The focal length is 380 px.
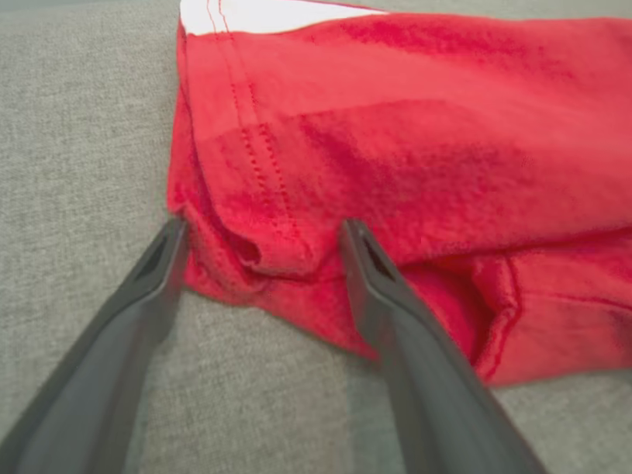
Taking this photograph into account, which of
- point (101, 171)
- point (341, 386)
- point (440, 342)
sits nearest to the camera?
point (440, 342)

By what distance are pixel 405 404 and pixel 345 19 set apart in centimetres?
13.8

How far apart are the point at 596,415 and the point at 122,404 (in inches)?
4.68

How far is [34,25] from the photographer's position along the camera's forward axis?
17.2cm

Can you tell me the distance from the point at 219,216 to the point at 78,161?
65 millimetres

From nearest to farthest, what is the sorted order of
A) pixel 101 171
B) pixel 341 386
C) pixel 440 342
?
pixel 440 342 → pixel 341 386 → pixel 101 171

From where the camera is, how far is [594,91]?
148mm

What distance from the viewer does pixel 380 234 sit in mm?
110

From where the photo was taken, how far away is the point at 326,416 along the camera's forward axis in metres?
0.10

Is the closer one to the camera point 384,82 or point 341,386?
point 341,386

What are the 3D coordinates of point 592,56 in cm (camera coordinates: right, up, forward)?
(10.2, 6.7, 15.1)

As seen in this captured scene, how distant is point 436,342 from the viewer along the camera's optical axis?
0.08m

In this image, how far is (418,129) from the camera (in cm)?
10.9

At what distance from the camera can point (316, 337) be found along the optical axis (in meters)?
0.11

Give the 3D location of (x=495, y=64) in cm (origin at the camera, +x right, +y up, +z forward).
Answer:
(6.5, 6.4, 14.7)

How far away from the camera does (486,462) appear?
6.1 cm

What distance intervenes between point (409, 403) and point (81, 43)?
0.690ft

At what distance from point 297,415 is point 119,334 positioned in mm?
49

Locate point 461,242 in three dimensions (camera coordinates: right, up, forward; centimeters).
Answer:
(3.7, -0.1, 10.6)

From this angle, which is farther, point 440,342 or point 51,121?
point 51,121

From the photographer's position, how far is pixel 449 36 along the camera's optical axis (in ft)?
0.48

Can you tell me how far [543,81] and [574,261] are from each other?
7.4 cm

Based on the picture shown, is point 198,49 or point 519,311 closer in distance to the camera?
point 519,311
